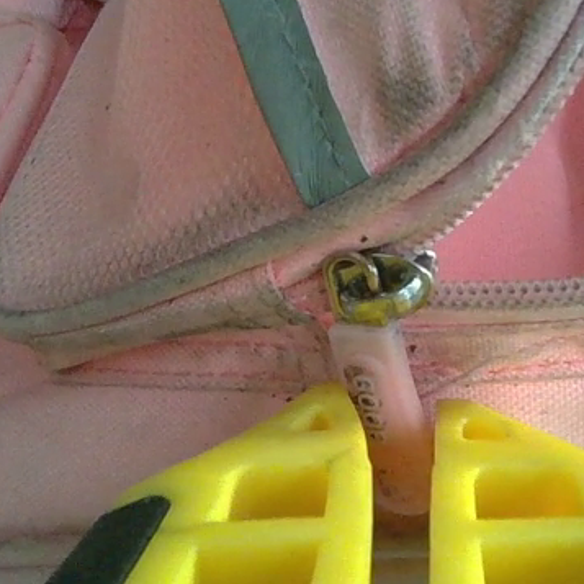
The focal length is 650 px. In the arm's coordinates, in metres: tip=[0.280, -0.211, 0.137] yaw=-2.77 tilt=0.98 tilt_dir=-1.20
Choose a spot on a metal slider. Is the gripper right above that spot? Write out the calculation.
Metal slider: pixel (378, 285)
Spot straight below the gripper: (394, 433)
Error right in the image ~ -0.002 m
Error up in the image ~ 0.015 m
Image right, in the arm's axes = (cos(yaw), sin(yaw)) = (cos(-2.77), sin(-2.77)) = (-0.932, -0.363)
Image up, in the arm's axes = (-sin(yaw), cos(yaw)) = (0.363, -0.932)
Move = error right * image right + error up * image up = -0.002 * (-0.932, -0.363) + 0.015 * (0.363, -0.932) = (0.007, -0.013) m
Target = tip + move = (0.280, -0.211) + (0.007, -0.013) = (0.287, -0.224) m
Length of the move = sqrt(0.007**2 + (-0.013)**2) = 0.015 m
Lined up (within 0.02 m)? 0.015 < 0.02, so yes
